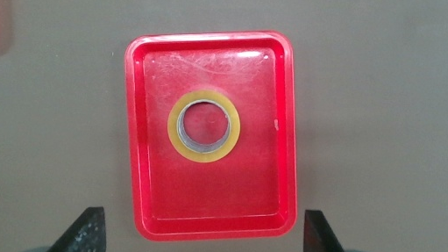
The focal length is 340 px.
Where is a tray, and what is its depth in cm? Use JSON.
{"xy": [158, 190], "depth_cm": 57.6}
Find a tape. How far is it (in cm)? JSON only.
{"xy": [204, 126], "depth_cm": 57.1}
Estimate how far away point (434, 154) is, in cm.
57.8
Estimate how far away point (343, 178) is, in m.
0.579
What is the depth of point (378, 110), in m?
0.573
